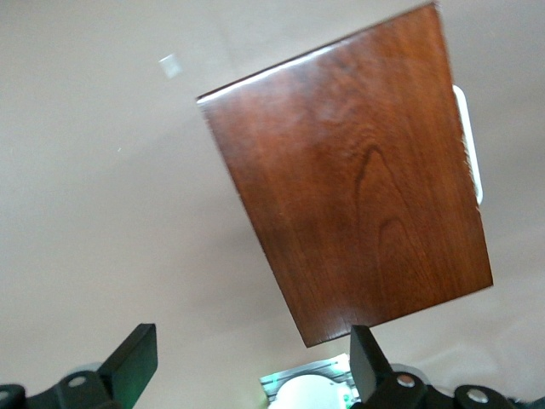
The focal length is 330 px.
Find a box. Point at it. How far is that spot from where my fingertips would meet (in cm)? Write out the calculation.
Where the fingertips would meet: at (254, 333), depth ≈ 16.4 cm
Box: at (358, 197), depth ≈ 37.7 cm
Forward = object depth - fingertip depth = 37.7 - 16.4 = 21.3 cm
Right of the fingertips ≈ 10.6 cm
Down from the fingertips ≈ -7.5 cm
Total distance = √(forward² + right² + down²) = √(21.3² + 10.6² + (-7.5)²) = 24.9 cm
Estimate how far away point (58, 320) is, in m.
0.665
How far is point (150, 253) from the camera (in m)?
0.623
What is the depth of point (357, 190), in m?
0.375
